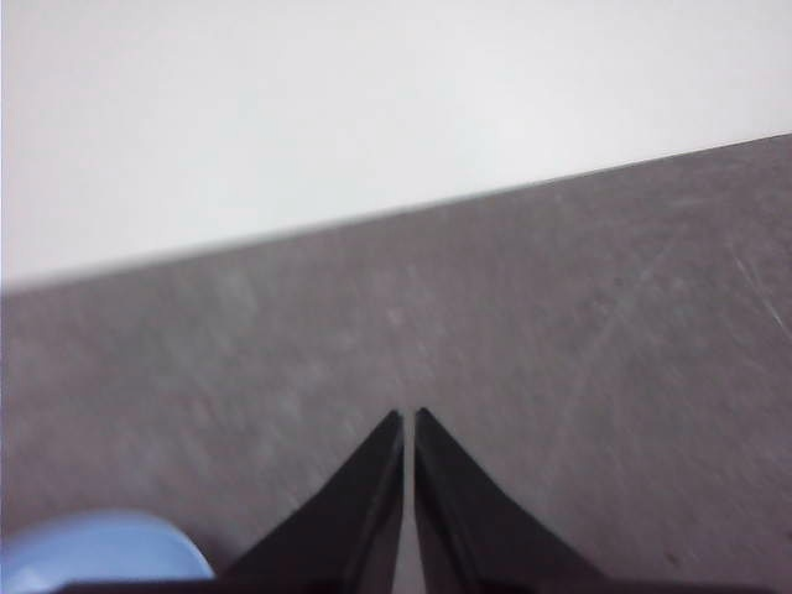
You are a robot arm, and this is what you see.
The horizontal offset in the image from the tool tip to the blue plate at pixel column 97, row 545 is 169 mm to the left.
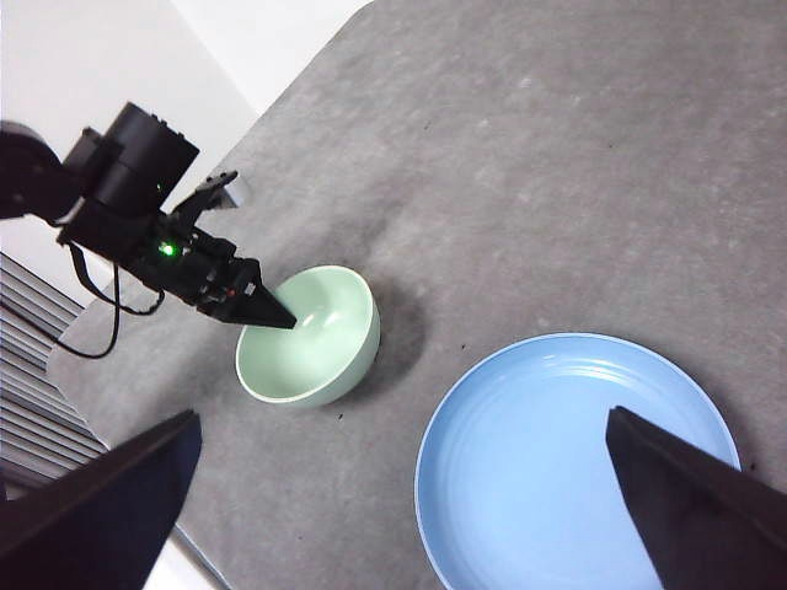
The horizontal offset in the image from the tool tip to the green bowl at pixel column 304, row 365 is 92 mm to the left.
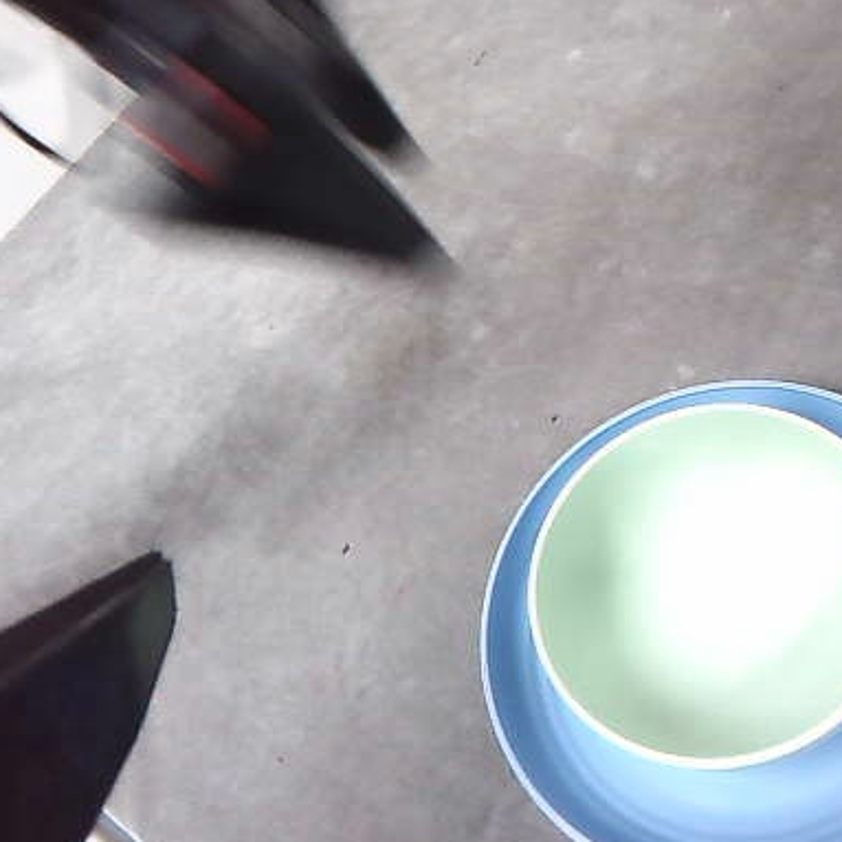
The horizontal offset in the image from the tool tip to the blue plate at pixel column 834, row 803 is 102 mm to the right.
